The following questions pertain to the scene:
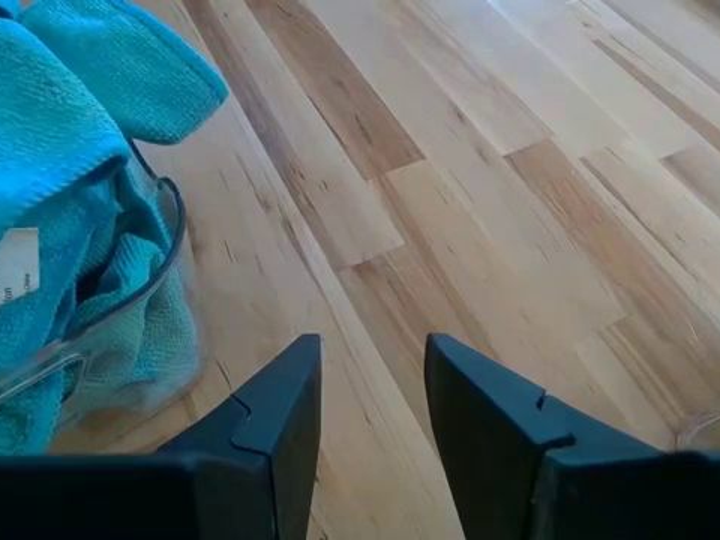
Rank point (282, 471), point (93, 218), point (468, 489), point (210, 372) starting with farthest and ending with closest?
point (210, 372), point (93, 218), point (468, 489), point (282, 471)

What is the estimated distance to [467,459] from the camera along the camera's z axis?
0.272ft

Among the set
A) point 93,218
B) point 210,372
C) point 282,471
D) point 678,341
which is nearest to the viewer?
point 282,471

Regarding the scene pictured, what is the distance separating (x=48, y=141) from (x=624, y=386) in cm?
25.5

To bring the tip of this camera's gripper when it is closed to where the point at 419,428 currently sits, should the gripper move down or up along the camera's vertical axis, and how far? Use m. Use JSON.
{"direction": "down", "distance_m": 0.052}

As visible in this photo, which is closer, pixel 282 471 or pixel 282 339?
pixel 282 471

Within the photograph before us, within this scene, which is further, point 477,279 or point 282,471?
point 477,279

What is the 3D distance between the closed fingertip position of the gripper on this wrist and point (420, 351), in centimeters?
13.4

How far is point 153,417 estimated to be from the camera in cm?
21.3

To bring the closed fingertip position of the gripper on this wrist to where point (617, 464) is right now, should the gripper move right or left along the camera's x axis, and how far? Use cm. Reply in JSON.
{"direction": "right", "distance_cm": 2.0}

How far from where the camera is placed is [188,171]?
28.6 centimetres

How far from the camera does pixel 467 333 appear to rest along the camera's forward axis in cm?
24.7

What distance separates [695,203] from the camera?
11.90 inches

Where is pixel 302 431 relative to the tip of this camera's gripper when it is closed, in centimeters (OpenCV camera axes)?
(-1.3, 0.6, -3.5)

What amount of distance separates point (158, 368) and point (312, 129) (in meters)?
0.186

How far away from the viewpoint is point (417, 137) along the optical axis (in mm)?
314

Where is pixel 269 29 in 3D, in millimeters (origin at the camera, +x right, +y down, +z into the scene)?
(-68, -180, 360)

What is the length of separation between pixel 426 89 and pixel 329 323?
7.41 inches

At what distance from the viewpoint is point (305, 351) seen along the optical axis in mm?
93

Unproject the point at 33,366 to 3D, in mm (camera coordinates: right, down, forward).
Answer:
(-90, 27, 129)

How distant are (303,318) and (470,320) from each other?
3.32 inches

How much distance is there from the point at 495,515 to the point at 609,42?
0.408m

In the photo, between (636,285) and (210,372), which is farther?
(636,285)

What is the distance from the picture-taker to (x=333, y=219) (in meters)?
0.276

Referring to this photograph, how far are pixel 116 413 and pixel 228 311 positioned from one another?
6.9 centimetres

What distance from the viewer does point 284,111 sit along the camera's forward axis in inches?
12.50

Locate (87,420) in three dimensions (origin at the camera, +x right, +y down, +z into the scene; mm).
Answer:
(-121, 67, 209)
